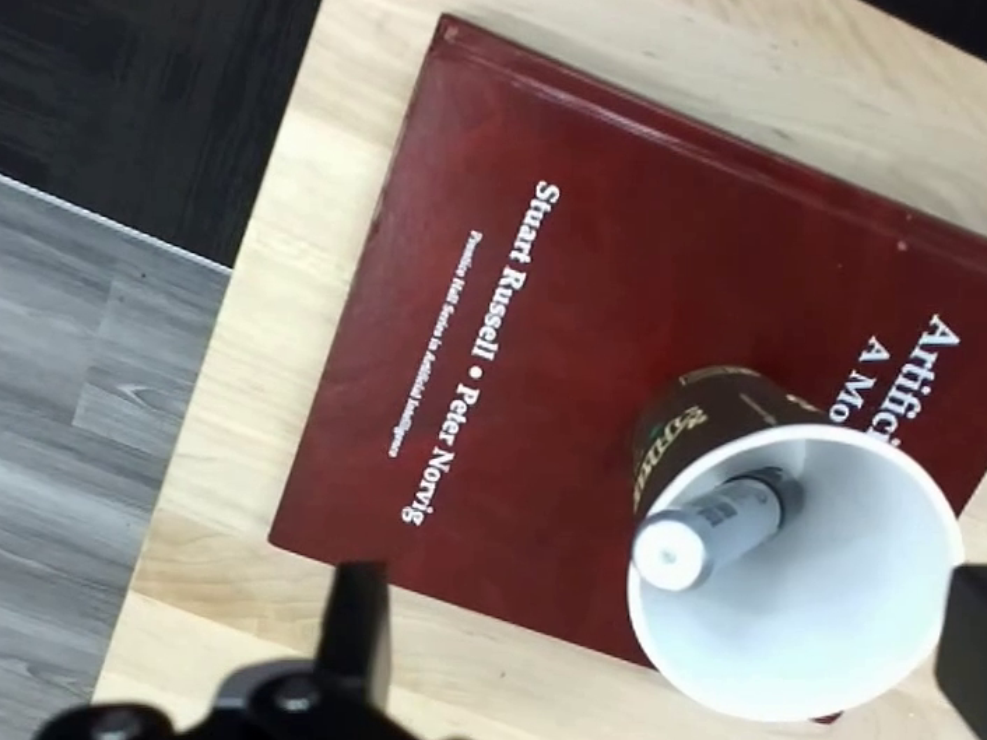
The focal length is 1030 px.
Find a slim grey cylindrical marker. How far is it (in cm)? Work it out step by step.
Pixel: (730, 528)
Opposite edges: (694, 497), (724, 565)
Size in the image = √((724 − 694)² + (565 − 497)²) = 74 px
Real size ≈ 1.9 cm
Depth = focal length × real size / size in the image = 1030 × 1.9 / 74 = 26.4 cm
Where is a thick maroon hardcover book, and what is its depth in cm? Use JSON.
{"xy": [653, 295], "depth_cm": 35.3}
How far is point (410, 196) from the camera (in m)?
0.341
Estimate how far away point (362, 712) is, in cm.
11.4
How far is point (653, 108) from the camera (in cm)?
33.1
